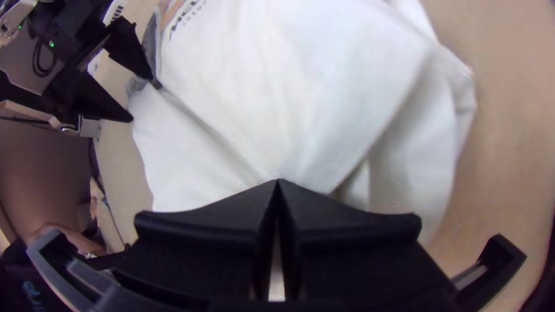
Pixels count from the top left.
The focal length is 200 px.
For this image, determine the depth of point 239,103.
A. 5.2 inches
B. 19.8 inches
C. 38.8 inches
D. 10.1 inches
A.

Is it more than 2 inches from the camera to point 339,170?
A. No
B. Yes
B.

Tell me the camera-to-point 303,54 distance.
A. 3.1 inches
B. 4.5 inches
B.

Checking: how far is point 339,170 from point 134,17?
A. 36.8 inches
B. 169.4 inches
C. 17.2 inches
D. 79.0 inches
C.

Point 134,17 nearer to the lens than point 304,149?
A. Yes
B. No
B.

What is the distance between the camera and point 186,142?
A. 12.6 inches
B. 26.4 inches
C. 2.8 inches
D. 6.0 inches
D.

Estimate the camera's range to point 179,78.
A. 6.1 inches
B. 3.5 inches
A.

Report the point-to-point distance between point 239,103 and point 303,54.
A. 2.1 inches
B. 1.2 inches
A.

